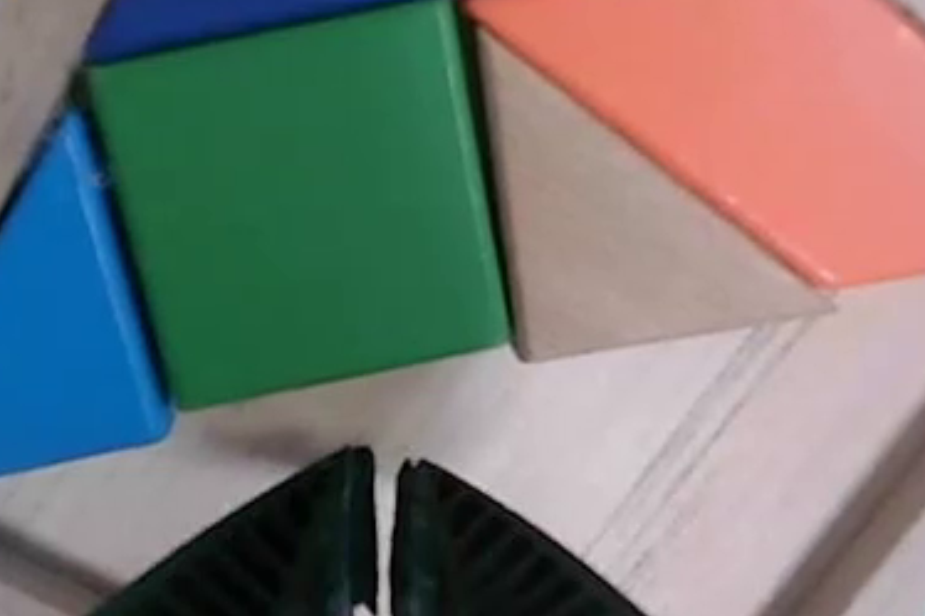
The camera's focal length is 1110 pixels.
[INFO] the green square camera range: 11.4 centimeters
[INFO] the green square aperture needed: 3.7 centimeters
